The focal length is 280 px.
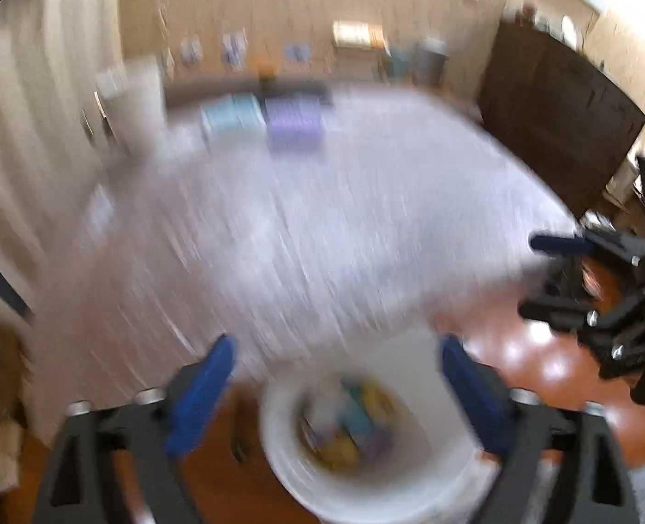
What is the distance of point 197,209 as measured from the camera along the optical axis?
0.248 meters

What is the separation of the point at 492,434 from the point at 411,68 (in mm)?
1446

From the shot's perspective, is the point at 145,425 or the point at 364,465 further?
the point at 364,465

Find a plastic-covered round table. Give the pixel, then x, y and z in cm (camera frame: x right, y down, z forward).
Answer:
(320, 242), at (-0.2, -1.6, 23.3)

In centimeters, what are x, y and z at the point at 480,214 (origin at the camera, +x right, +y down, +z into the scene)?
(17.4, -5.3, 27.6)

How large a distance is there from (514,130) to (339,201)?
1.148 m

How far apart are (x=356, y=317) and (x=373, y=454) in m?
0.422

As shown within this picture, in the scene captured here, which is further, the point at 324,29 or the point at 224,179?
the point at 324,29

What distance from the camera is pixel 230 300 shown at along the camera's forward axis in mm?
194

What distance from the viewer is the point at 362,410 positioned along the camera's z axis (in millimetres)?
471

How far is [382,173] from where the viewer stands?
303 mm

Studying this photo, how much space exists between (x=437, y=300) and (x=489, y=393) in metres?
0.143

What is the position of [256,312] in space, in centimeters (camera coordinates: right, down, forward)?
(-4.6, 3.5, 19.0)

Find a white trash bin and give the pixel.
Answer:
[292, 468]

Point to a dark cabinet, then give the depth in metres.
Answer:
(555, 117), 0.706 metres

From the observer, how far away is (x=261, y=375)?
16.5 cm

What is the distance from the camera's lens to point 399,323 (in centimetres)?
19.4

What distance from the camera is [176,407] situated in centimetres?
6.8

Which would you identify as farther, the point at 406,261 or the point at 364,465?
the point at 364,465

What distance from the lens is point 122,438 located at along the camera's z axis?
0.054 metres
